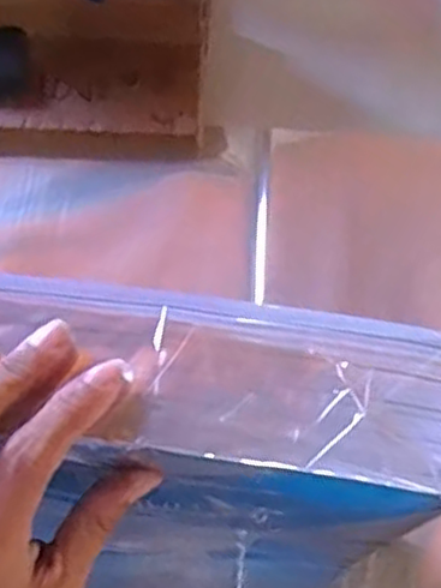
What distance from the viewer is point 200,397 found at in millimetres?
277

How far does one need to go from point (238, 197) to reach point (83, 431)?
0.358 meters

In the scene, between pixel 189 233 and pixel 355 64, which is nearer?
pixel 189 233

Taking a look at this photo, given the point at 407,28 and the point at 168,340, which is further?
the point at 407,28

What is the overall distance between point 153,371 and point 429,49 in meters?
0.489

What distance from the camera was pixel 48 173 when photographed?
608mm

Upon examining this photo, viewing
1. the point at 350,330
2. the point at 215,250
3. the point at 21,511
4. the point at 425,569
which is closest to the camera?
the point at 21,511

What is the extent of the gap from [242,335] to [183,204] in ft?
1.044

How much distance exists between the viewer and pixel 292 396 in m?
0.277

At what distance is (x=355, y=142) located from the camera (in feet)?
2.068

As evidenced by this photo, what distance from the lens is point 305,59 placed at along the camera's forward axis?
66.4 centimetres

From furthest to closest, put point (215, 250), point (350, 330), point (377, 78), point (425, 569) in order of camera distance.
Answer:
point (377, 78) > point (215, 250) > point (425, 569) > point (350, 330)

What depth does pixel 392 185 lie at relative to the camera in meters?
0.613

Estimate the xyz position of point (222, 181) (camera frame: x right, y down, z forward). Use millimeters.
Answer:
(2, -80, 604)

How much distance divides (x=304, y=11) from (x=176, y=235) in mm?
231

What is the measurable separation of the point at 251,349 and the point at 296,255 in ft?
1.013

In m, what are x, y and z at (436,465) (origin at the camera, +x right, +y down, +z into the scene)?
(0.072, 0.057, 0.268)

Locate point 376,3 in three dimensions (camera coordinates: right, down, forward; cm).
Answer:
(12.8, -23.5, 69.3)

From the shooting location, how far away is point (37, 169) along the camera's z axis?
1.998 ft

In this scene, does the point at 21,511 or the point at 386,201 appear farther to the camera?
the point at 386,201

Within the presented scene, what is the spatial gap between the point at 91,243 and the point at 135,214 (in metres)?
0.038

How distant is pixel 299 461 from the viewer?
0.268 m

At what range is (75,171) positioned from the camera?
1.993 ft
